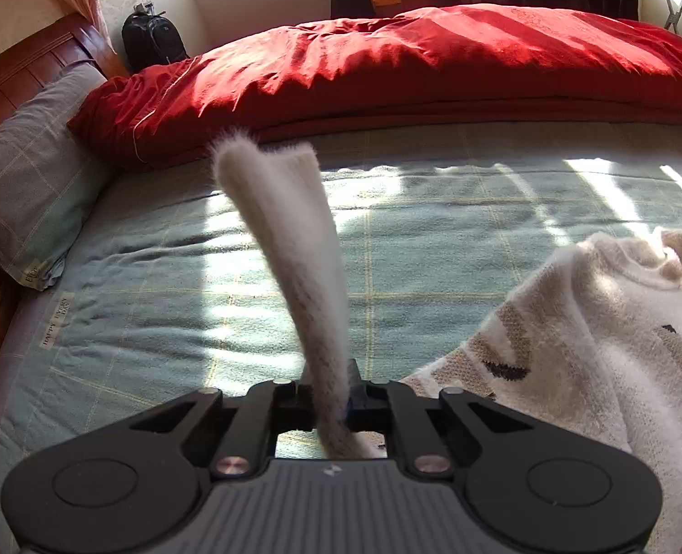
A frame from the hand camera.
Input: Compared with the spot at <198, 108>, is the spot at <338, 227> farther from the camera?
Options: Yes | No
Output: No
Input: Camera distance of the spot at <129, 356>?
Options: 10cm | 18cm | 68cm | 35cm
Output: 35cm
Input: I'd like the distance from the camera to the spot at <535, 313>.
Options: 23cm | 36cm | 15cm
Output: 23cm
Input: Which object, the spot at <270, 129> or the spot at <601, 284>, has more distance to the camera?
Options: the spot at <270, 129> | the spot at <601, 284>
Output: the spot at <270, 129>
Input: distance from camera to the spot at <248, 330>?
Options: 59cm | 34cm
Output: 34cm
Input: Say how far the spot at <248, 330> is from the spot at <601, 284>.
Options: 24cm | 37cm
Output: 37cm
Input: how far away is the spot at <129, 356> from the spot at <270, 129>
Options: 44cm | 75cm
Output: 44cm
